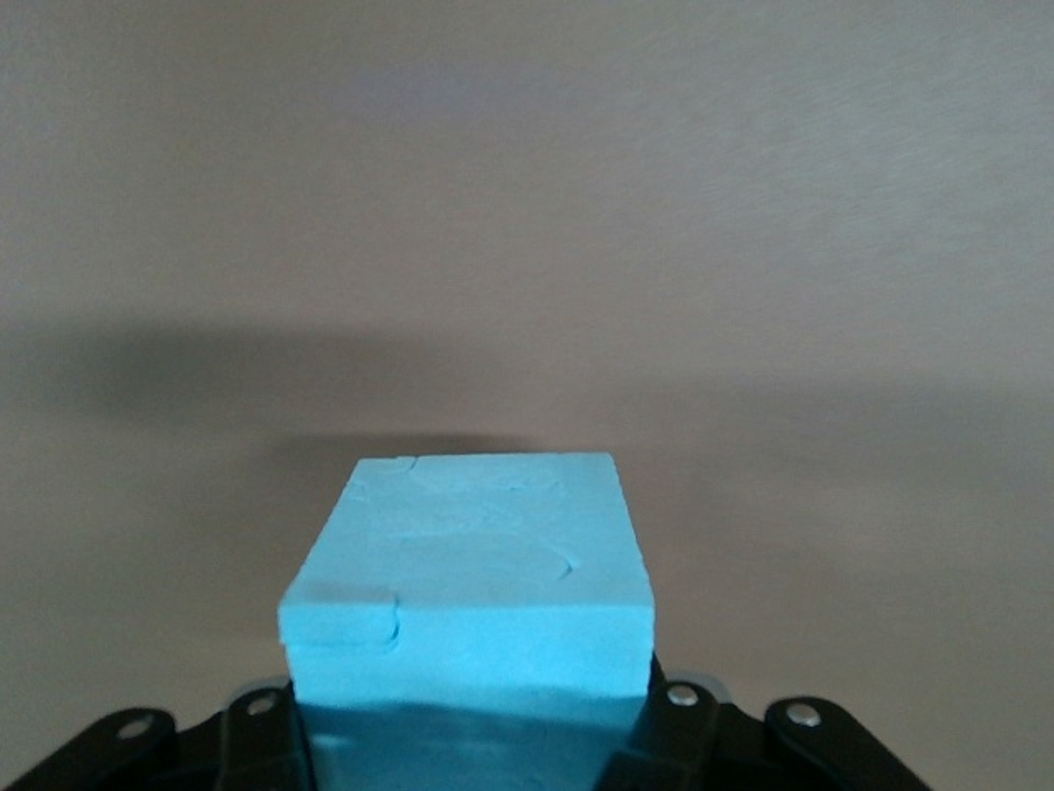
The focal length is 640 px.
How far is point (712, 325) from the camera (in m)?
0.200
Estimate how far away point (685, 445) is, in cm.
20.9
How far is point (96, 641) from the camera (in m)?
0.228
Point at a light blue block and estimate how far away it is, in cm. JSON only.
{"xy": [470, 594], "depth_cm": 10.6}
